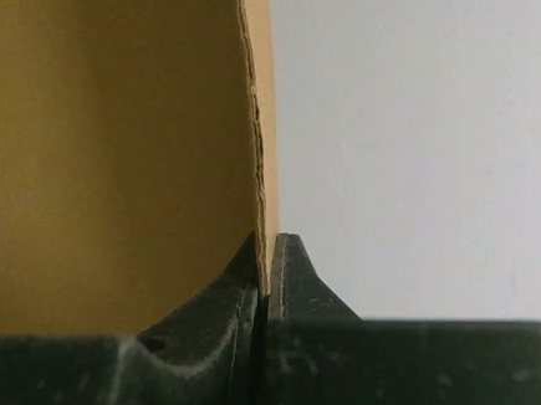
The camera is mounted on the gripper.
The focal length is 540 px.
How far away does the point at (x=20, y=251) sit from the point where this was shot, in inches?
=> Approx. 7 inches
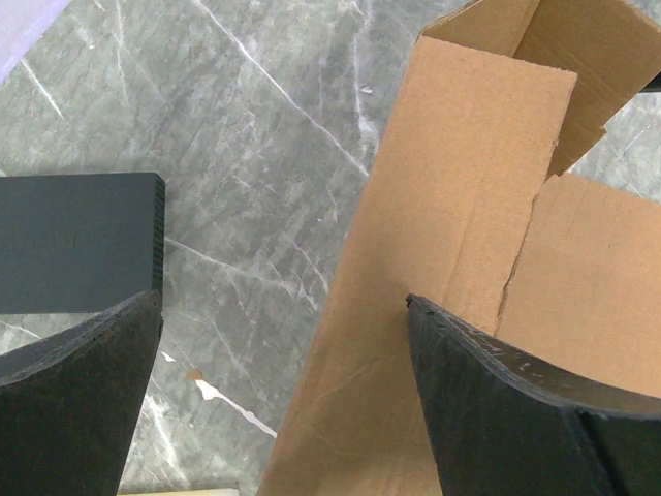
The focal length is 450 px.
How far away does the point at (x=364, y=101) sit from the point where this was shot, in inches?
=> Approx. 14 inches
